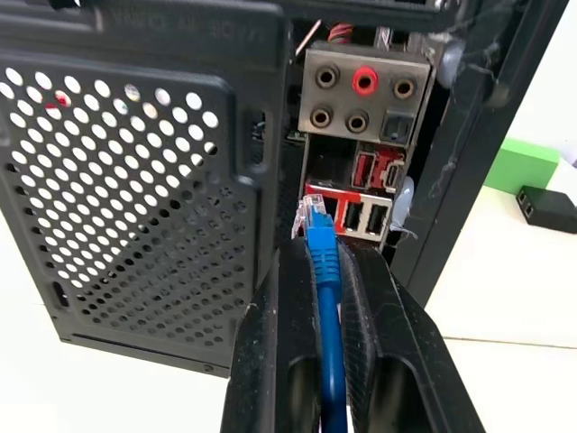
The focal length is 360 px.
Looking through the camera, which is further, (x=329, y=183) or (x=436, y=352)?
(x=329, y=183)

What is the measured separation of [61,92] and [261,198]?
0.254 feet

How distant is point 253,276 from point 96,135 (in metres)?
0.084

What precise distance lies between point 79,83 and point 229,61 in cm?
5.2

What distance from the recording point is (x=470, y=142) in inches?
4.29

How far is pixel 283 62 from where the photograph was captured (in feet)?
0.353

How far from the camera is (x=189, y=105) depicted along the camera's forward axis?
117 mm

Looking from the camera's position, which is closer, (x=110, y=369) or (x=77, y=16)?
(x=77, y=16)

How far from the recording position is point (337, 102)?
4.47 inches

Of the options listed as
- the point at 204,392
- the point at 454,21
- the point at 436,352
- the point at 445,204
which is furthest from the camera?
the point at 204,392

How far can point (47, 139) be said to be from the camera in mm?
132

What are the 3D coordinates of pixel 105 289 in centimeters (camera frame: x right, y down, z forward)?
(-8.9, 3.6, 17.6)

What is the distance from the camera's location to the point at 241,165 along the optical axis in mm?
130

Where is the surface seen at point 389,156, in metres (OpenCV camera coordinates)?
(0.036, -0.021, 0.123)

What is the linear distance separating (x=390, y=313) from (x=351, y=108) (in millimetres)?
72

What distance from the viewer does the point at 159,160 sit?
0.429 feet

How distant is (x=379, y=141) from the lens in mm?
118

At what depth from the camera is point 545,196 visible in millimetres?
389

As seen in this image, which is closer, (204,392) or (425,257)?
(425,257)

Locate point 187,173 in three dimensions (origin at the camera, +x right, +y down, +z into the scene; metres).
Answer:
(-0.036, -0.016, 0.133)

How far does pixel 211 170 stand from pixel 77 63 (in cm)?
5.4

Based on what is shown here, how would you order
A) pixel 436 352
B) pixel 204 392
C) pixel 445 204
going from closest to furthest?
pixel 436 352 → pixel 445 204 → pixel 204 392

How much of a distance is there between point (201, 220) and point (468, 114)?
0.102m
